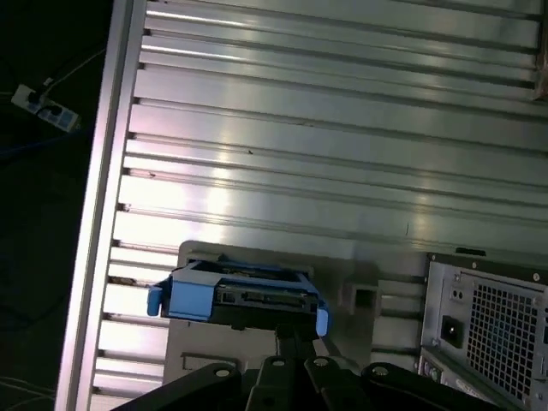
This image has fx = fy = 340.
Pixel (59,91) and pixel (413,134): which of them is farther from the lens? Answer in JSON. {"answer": "pixel (59,91)"}
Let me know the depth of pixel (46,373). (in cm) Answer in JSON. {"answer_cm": 117}
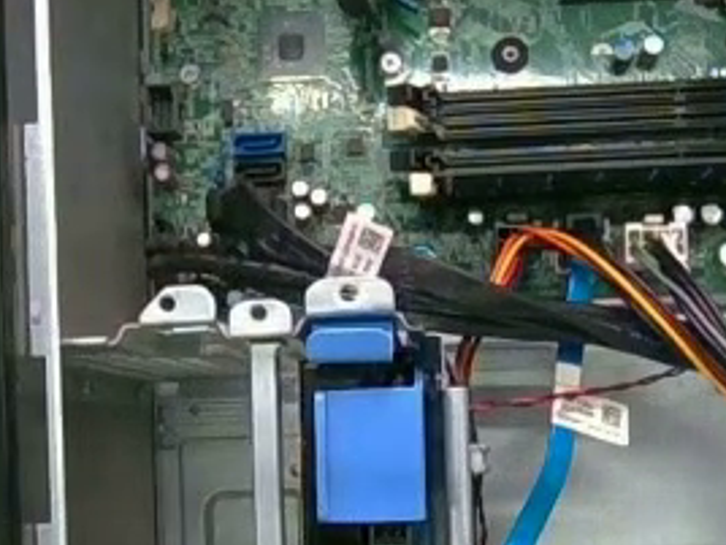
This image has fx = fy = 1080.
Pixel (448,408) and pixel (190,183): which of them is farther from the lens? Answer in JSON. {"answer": "pixel (190,183)"}
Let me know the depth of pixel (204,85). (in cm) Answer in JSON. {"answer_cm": 37}
